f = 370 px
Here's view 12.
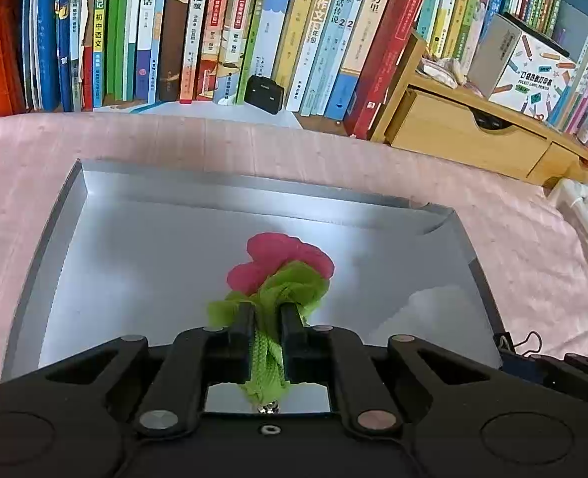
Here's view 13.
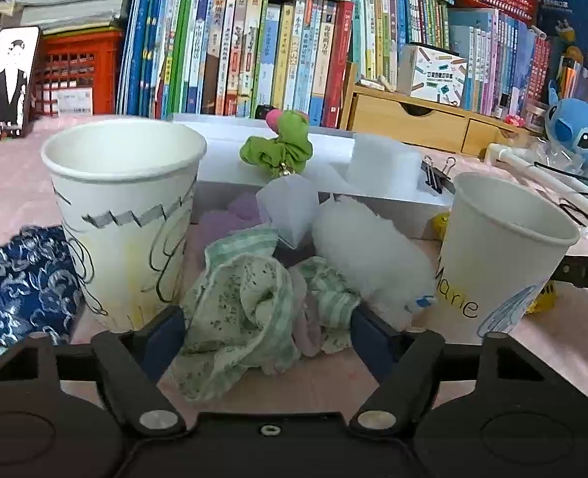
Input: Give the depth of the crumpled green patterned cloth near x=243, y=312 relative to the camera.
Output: The depth is 14 cm.
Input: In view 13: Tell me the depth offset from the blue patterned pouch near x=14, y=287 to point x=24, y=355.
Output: Looks like -6 cm.
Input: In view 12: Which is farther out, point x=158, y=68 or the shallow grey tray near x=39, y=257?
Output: Point x=158, y=68 is more distant.
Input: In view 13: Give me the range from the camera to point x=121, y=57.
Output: Around 47 cm.
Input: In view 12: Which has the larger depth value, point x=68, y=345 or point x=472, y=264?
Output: Point x=472, y=264 sits farther back.
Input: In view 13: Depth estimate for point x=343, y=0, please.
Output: 51 cm or so.
